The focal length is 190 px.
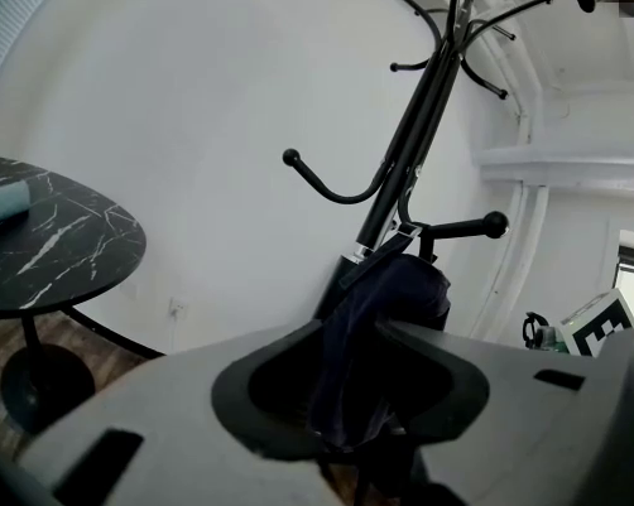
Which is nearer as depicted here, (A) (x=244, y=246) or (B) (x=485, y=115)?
(A) (x=244, y=246)

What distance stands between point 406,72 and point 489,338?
5.879 feet

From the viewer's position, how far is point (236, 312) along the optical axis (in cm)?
87.2

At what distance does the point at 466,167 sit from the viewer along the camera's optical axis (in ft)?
3.462

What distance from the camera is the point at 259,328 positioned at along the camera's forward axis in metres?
0.930

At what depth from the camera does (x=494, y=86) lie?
6.75 inches

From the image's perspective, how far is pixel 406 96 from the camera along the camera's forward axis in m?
0.777

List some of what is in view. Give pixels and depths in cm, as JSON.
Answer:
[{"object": "cap", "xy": [388, 298], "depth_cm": 9.9}]

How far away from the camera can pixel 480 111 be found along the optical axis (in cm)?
94.0

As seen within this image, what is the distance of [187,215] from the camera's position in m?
0.699

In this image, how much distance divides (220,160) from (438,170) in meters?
1.216

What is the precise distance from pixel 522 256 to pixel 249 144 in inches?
68.39

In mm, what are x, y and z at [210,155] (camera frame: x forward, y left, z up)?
(657, 430, 364)

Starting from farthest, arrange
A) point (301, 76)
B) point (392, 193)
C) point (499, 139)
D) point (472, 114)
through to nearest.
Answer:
point (499, 139), point (472, 114), point (301, 76), point (392, 193)

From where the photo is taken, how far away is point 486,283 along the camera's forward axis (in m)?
1.043

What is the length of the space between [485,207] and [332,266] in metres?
1.440

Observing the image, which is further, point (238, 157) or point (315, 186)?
point (238, 157)

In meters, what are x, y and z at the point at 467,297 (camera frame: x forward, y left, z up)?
(1.148, -1.099, -0.365)
